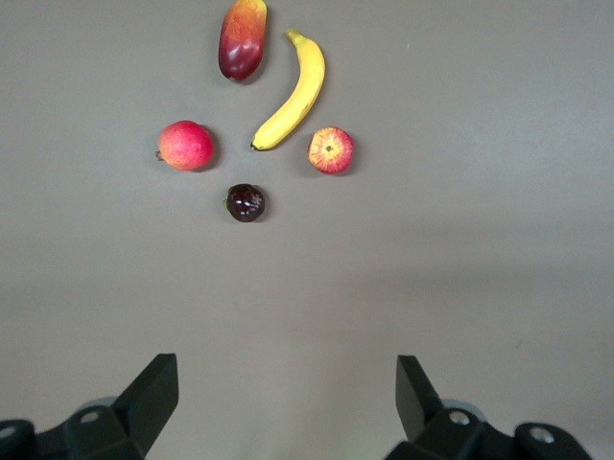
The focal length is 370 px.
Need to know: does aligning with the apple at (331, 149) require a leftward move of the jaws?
no
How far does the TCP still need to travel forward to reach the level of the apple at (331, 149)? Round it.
39 cm
